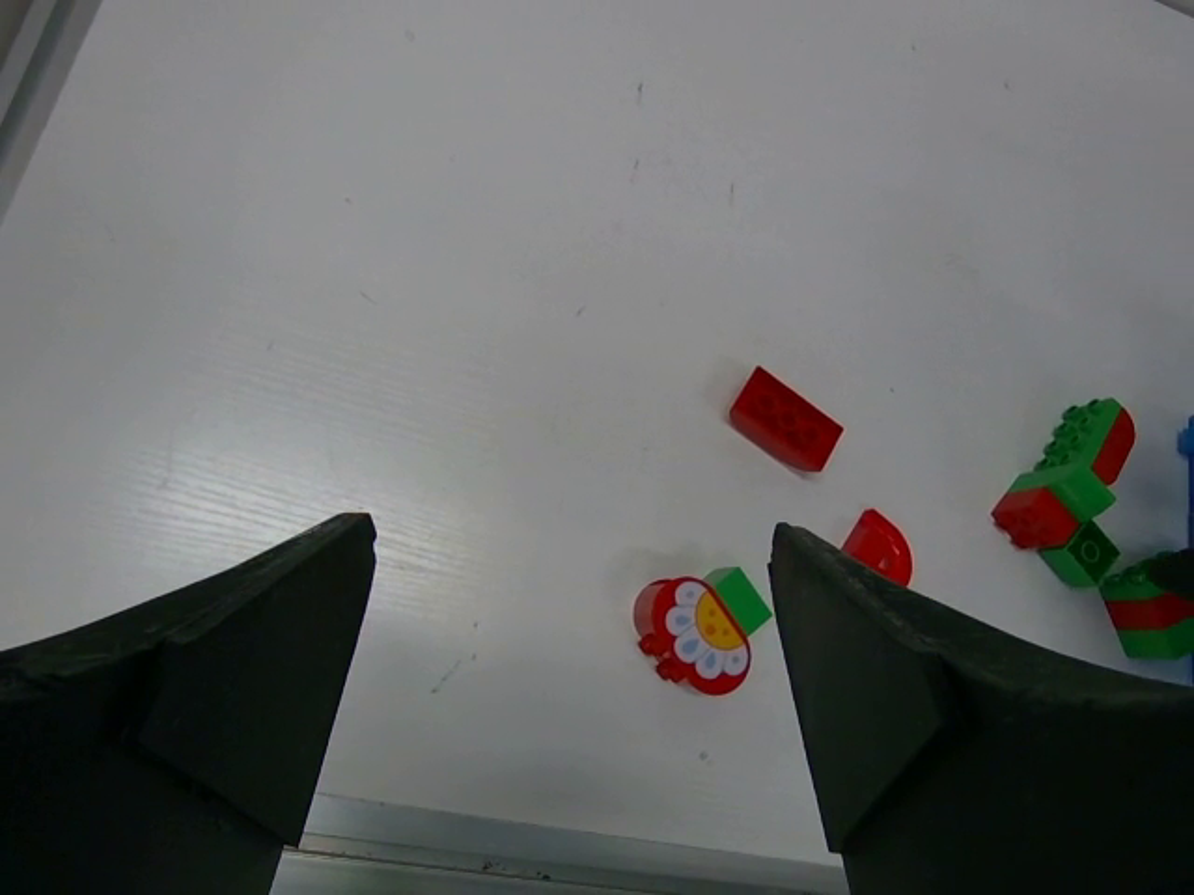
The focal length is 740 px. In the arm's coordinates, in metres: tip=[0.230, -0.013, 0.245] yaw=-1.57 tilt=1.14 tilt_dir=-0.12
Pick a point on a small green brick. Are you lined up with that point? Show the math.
Small green brick: at (1088, 558)
Where the gripper would land if lowered vertically: (464, 595)
Error right in the image ≈ 0.378 m
Error up in the image ≈ 0.030 m
Image right, in the arm's axes = (cos(yaw), sin(yaw)) = (cos(-1.57), sin(-1.57)) = (0.001, -1.000)
Image up, in the arm's axes = (-sin(yaw), cos(yaw)) = (1.000, 0.001)
Move = error right * image right + error up * image up = 0.378 * (0.001, -1.000) + 0.030 * (1.000, 0.001) = (0.030, -0.378) m
New position = tip + move = (0.230, -0.013) + (0.030, -0.378) = (0.260, -0.391) m
Distance to move = sqrt(0.030^2 + (-0.378)^2) = 0.379 m
Lined up (within 0.02 m)? 0.379 >= 0.02, so no
